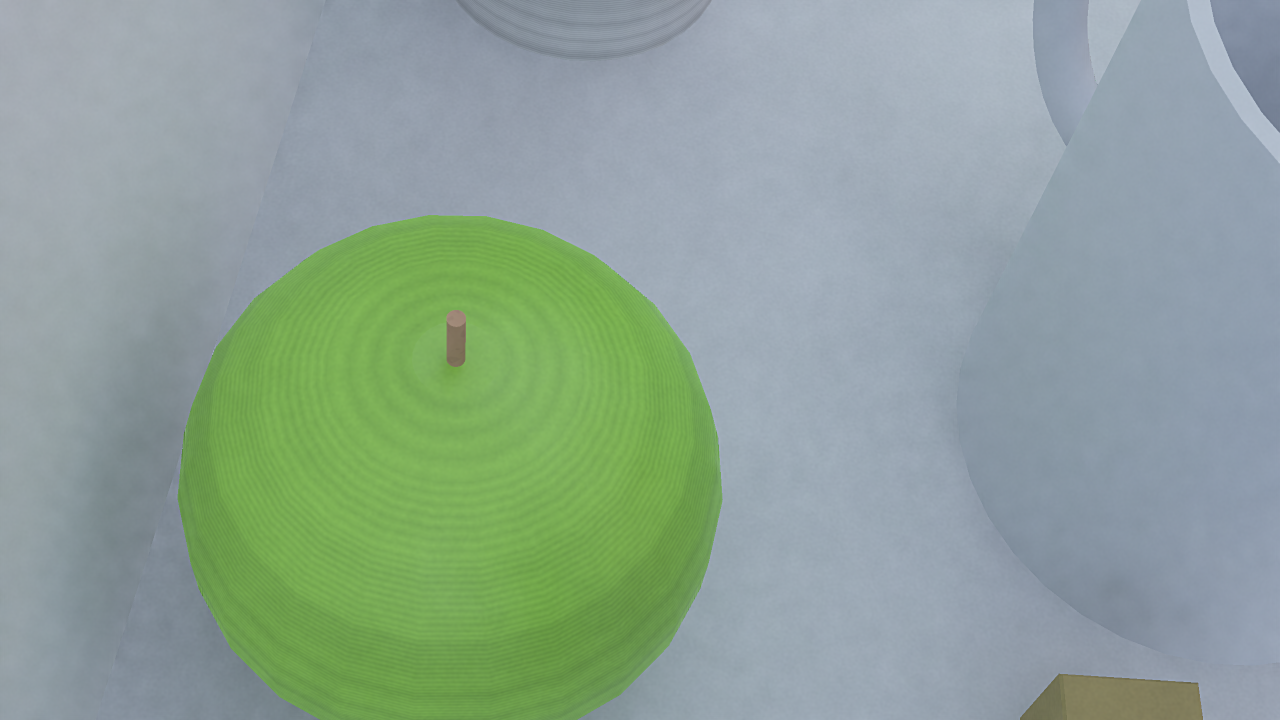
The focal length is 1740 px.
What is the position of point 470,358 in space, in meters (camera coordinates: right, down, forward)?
(-0.022, 0.000, 0.229)

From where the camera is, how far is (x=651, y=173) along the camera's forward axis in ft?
1.108

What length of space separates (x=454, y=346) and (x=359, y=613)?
0.037m

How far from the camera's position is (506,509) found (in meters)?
0.223

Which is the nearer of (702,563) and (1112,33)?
(702,563)

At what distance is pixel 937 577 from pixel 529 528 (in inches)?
4.01

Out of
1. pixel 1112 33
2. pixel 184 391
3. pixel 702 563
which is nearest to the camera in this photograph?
pixel 702 563

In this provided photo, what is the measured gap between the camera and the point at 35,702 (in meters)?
0.241

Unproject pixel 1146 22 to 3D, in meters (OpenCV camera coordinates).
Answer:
(0.068, -0.045, 0.234)

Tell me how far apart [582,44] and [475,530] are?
150 mm

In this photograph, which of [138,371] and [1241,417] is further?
[138,371]

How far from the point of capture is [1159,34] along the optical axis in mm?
227

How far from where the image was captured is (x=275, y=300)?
0.797ft

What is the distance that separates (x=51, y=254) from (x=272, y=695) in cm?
9.3

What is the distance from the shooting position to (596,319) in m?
0.239

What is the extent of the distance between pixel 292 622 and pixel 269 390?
0.031 metres

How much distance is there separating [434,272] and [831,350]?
106 millimetres

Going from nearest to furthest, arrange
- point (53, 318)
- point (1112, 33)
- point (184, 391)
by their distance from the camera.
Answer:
point (53, 318) → point (184, 391) → point (1112, 33)

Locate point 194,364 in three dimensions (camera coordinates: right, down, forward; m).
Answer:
(-0.076, 0.001, 0.297)

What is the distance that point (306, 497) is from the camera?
22.4 centimetres

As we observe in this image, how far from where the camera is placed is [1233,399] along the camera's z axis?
23.7cm

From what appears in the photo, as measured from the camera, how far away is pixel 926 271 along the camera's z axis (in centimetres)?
33.2

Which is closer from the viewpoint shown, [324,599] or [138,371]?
[324,599]
